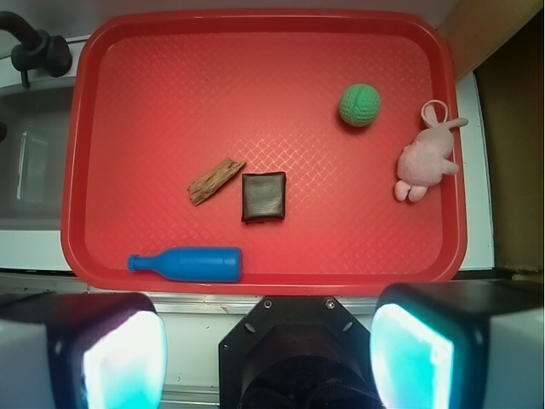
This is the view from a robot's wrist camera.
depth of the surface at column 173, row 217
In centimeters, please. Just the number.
29.6
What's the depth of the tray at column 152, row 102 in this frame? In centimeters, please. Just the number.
30.9
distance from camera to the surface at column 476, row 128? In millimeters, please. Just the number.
296
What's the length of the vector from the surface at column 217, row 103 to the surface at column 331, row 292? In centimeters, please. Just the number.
23.1
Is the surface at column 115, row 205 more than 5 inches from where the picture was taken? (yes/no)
yes
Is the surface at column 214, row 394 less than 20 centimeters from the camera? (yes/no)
no
